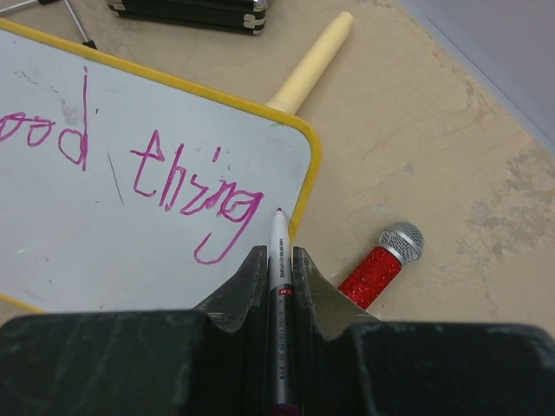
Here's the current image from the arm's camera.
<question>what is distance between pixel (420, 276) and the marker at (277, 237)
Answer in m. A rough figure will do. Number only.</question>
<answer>0.33</answer>
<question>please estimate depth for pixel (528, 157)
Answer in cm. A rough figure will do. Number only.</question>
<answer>47</answer>
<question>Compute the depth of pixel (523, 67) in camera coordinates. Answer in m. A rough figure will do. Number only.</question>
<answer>0.46</answer>
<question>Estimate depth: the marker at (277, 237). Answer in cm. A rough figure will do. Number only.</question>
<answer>15</answer>
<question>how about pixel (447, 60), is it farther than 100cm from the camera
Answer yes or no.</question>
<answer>No.</answer>
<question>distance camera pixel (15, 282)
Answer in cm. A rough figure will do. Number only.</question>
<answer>26</answer>
